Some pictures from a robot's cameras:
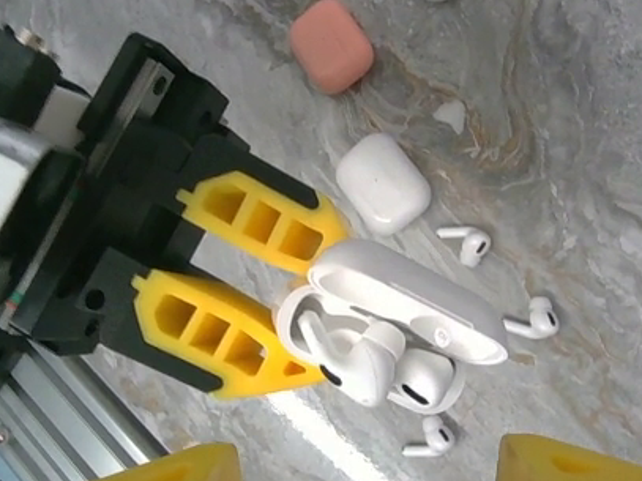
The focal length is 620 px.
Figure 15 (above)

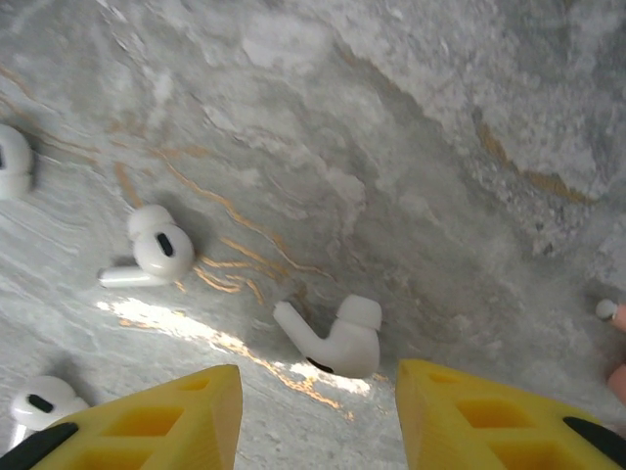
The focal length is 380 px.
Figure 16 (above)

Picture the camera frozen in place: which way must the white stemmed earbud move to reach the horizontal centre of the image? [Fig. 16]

Right.

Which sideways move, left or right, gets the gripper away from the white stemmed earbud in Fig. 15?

Left.

